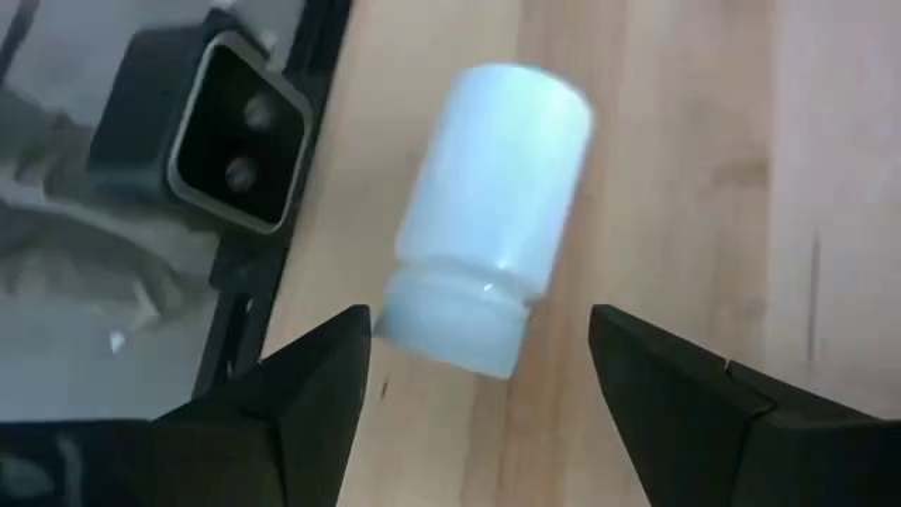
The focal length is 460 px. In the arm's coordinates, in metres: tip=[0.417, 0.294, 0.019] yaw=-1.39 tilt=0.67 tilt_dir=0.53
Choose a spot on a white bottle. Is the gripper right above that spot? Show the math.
White bottle: at (480, 233)
Spot straight below the gripper: (492, 329)
Offset right in the image ≈ 0.002 m
Offset up in the image ≈ 0.018 m
Image right, in the arm's axes = (cos(yaw), sin(yaw)) = (cos(-1.39), sin(-1.39)) = (0.180, -0.984)
Image up, in the arm's axes = (-sin(yaw), cos(yaw)) = (0.984, 0.180)
Move = offset right × image right + offset up × image up = 0.002 × (0.180, -0.984) + 0.018 × (0.984, 0.180) = (0.018, 0.001) m
New position = tip + move = (0.417, 0.294) + (0.018, 0.001) = (0.435, 0.295) m
Distance to move = √(0.018² + 0.001²) = 0.018 m
Lined up (within 0.02 m)? 0.018 < 0.02, so yes
